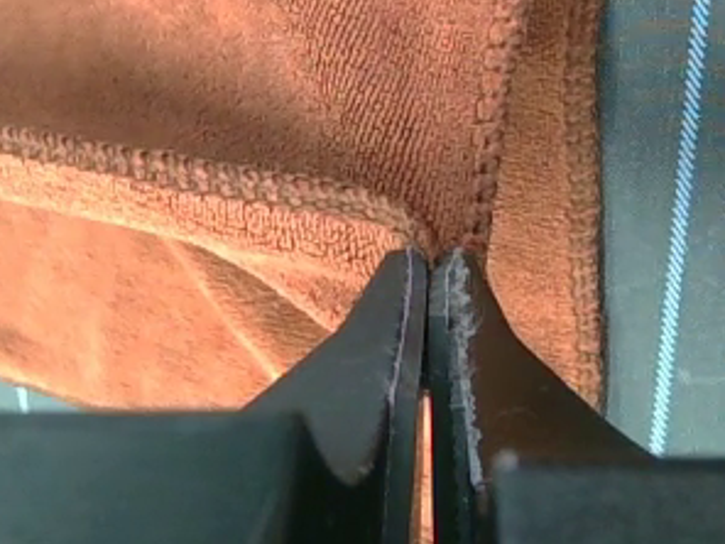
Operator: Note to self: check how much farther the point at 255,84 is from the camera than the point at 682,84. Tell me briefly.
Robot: About 1.1 inches further away.
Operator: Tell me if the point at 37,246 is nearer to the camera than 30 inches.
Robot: Yep.
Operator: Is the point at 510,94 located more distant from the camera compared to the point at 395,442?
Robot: Yep.
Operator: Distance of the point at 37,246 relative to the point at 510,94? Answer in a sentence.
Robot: They're about 6.8 inches apart.
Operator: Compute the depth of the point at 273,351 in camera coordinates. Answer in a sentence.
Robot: The camera is 10.5 inches from the point at 273,351.
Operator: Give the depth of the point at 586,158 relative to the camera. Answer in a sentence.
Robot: I'd estimate 7.6 inches.
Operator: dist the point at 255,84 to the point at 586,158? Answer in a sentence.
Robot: I'd say 2.9 inches.
